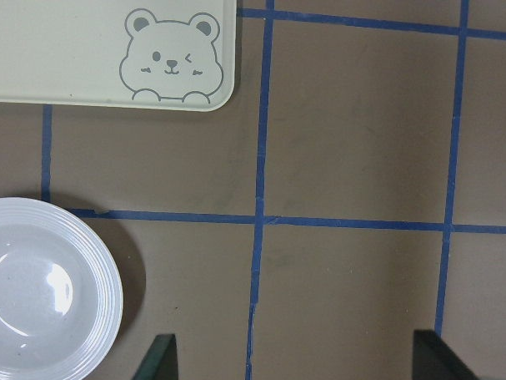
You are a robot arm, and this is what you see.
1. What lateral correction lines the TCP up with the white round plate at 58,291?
248 mm left
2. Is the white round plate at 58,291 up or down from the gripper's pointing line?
down
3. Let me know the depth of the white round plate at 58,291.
445 mm
